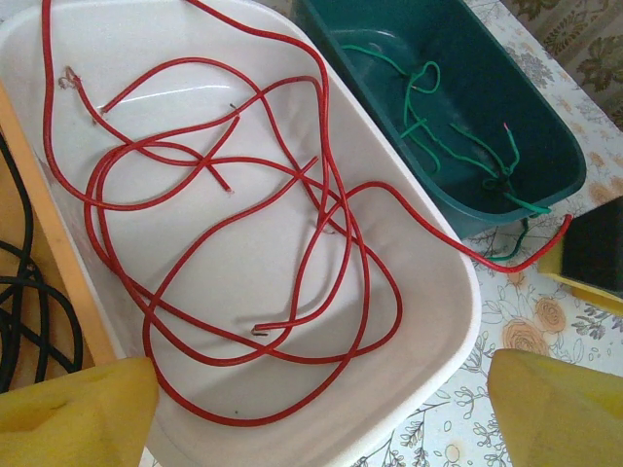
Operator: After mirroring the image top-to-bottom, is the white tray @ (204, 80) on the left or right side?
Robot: left
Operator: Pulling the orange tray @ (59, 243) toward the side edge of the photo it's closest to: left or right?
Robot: left
